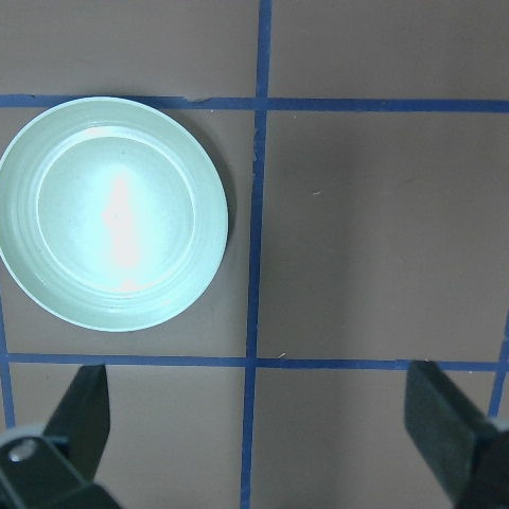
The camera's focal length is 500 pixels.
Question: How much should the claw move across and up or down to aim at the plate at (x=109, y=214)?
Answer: left: 4.5 in; up: 0.6 in

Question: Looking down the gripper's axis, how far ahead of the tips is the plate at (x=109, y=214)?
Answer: ~10.9 in

